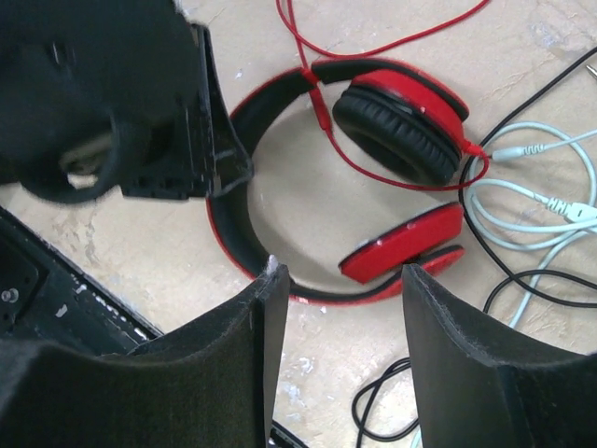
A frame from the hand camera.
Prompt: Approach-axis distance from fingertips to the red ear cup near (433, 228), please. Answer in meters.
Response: 0.072 meters

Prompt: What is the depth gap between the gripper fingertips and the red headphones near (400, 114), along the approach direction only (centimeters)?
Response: 11.8 centimeters

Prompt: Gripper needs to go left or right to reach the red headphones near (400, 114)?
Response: right

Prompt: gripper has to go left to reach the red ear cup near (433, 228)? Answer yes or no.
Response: no

